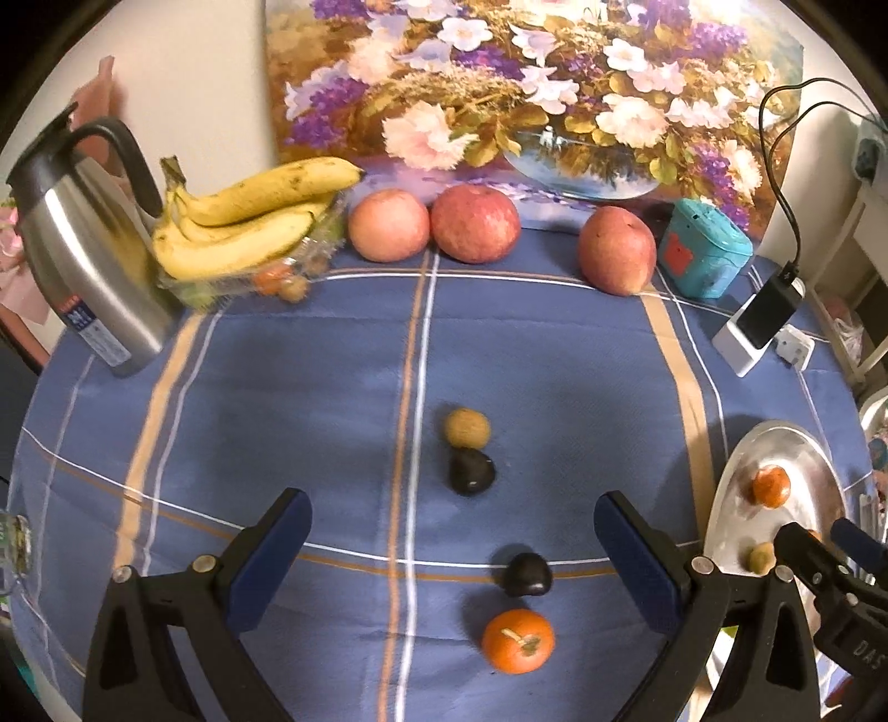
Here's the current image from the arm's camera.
### Imagine showing someone this image flipped left-to-right; which object would they see farther right, the bananas or the tan fruit at (468, 428)?
the bananas

### Would pushing the orange fruit at (518, 640) toward the bananas send it rightward in this image?
no

### Applying a synthetic depth-of-field filter focused right near the lens, which would lose less detail, the bananas or the orange fruit at (518, 640)?
the orange fruit

### If a horizontal line sweeps up the photo from its bottom edge, which would it touch first, the dark fruit at (528, 573) or the bananas?
the dark fruit

### To get the orange fruit at (518, 640) sharp after focusing on the tan fruit at (468, 428), would the focus have to move closer in?
yes

### If the image is revealed gradually from the bottom up, which of the bananas or the tan fruit at (468, 428) appears first?
the tan fruit

